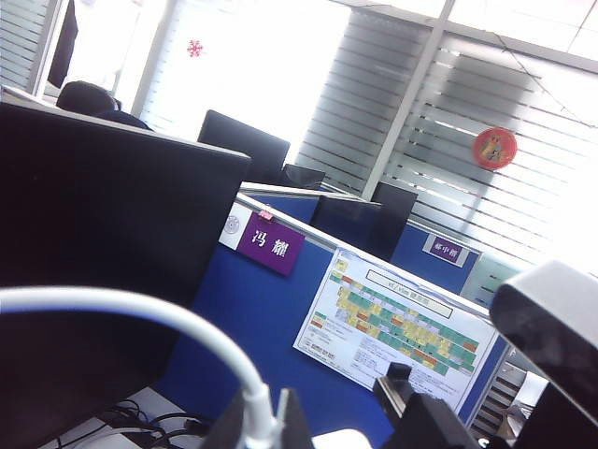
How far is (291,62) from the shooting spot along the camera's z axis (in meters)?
2.163

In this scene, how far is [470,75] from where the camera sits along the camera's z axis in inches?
72.52

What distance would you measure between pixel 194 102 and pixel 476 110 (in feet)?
4.846

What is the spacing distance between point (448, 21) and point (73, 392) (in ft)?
6.496

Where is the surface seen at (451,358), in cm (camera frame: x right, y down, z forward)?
(23.3, 21.4, 68.6)

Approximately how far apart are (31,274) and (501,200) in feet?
5.870

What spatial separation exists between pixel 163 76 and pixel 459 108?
1.646m

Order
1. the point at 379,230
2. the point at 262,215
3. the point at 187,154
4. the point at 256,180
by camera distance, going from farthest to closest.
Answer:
the point at 379,230 → the point at 256,180 → the point at 262,215 → the point at 187,154

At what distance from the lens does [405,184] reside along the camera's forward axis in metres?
1.939

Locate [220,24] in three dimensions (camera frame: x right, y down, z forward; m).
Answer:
(-0.469, -1.094, 2.322)

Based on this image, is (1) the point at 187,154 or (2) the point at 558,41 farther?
(2) the point at 558,41

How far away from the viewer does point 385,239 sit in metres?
1.727

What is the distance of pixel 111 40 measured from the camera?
2668mm

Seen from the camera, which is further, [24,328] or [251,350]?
[251,350]

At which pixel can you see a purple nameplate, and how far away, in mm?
(270, 245), 787 mm

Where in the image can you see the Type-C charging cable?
(141, 303)

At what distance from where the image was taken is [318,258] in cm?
76.0

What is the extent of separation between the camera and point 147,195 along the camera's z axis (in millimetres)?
416

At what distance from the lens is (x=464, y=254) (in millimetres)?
1794
